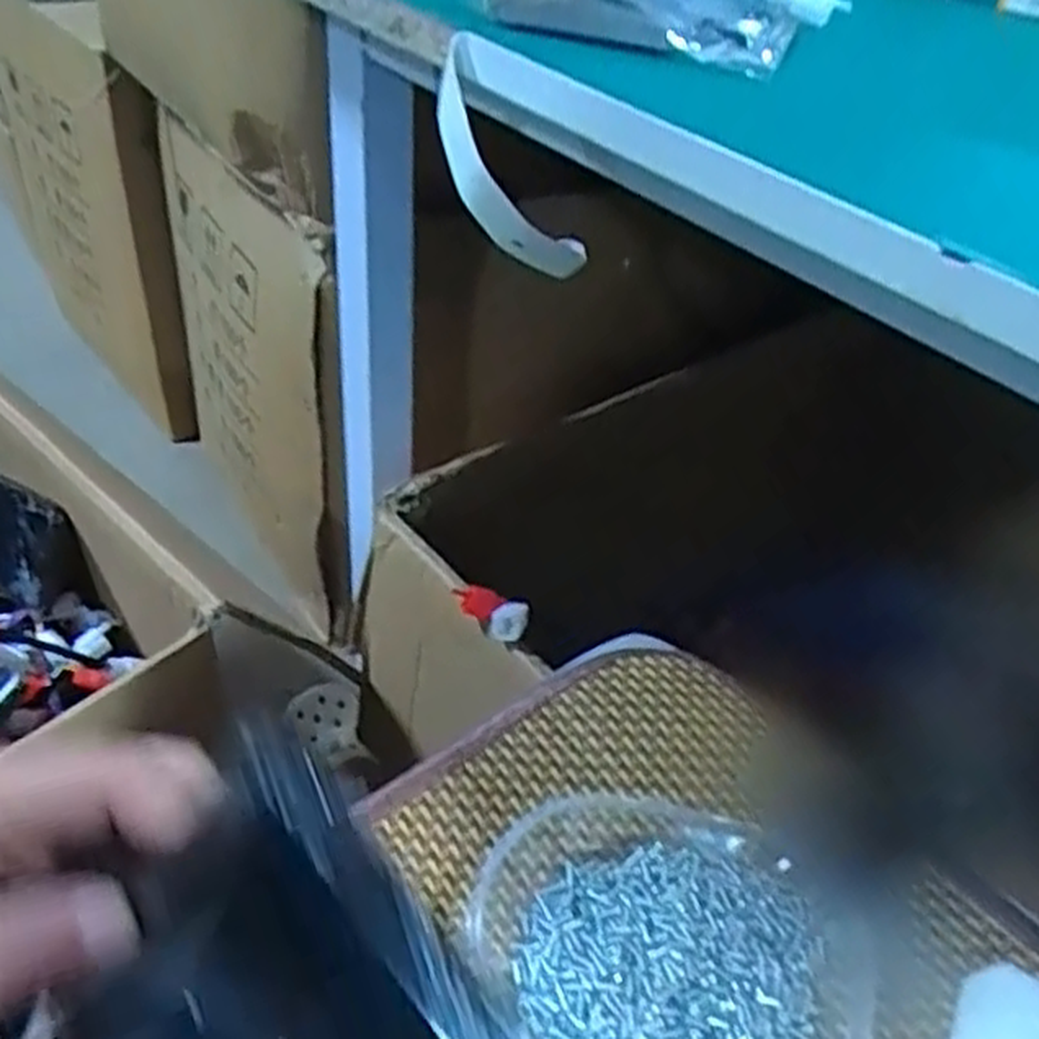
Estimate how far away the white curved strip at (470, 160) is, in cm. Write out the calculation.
Endpoints: (450, 41), (573, 275)
Actual span ≈ 12.3 cm
Span in pixels = √((573 - 450)² + (275 - 41)²) = 264 px
Focal length ≈ 980 px
Depth = focal length × actual span / span in pixels = 980 × 12.3 / 264 = 45.7 cm
